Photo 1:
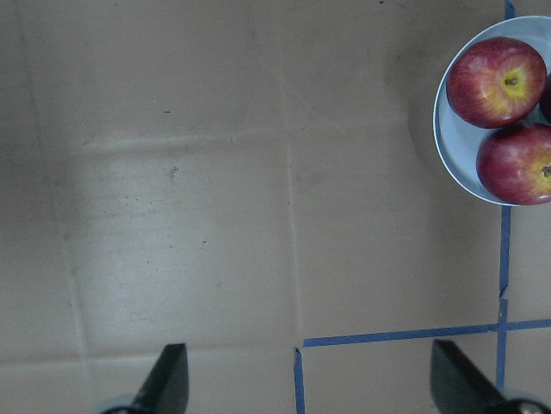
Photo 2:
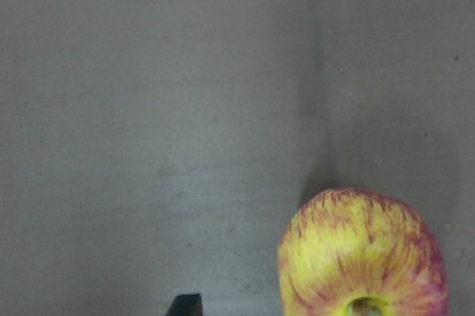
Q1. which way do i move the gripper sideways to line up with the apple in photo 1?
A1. Right

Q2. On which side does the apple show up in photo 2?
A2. Right

